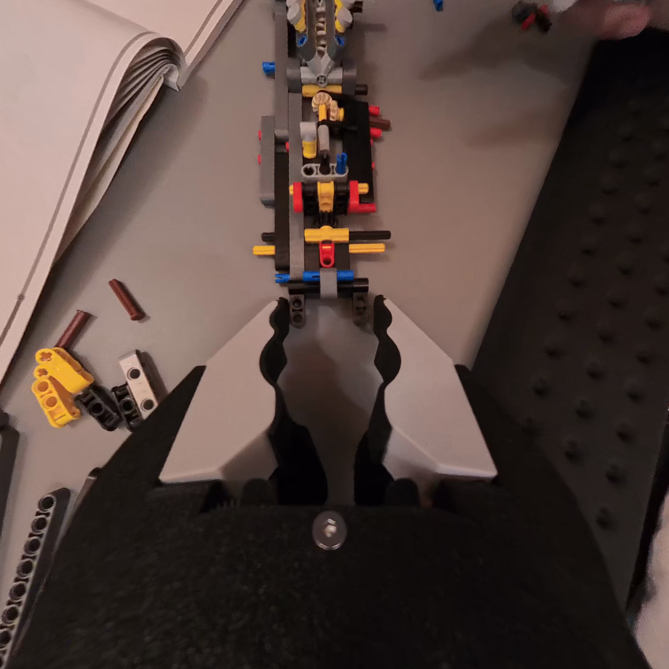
The camera's distance to the spot at x=235, y=181 comes out to 16.2 centimeters.
Along the camera's viewing axis, the spot at x=666, y=386 is 14.7 centimeters out.
A string stretched from the spot at x=235, y=181 to the spot at x=322, y=221 would measure 5.8 centimeters.
The spot at x=322, y=221 appears at a camera distance of 15.2 centimeters.
The vector from the spot at x=516, y=584 to the spot at x=113, y=474 has a length of 7.9 centimeters.
The spot at x=153, y=35 sits deeper in the scene than the spot at x=225, y=491, by 7.9 centimeters.
The spot at x=516, y=584 has a depth from the camera of 4.3 centimeters.
The camera sees the spot at x=113, y=474 at a depth of 6.2 centimeters.
